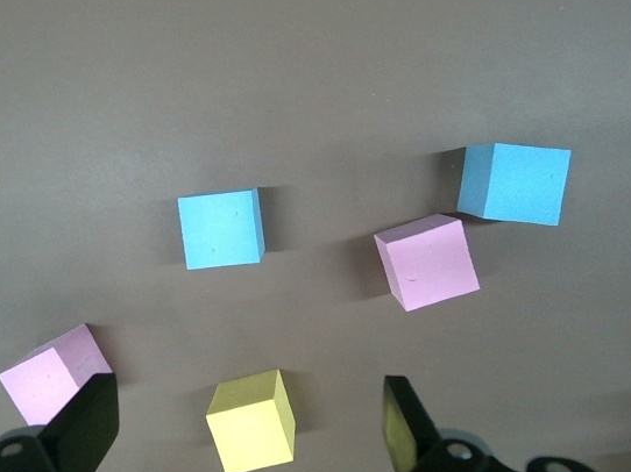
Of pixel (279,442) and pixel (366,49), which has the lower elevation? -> pixel (366,49)
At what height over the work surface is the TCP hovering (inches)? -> about 10.4 inches
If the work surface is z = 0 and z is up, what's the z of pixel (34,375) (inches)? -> about 2.3 inches
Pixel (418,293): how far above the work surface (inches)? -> about 2.3 inches
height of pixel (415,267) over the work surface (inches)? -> about 2.3 inches
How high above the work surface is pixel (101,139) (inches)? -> about 0.0 inches
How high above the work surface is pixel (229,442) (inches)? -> about 2.4 inches
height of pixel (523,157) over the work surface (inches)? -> about 2.4 inches
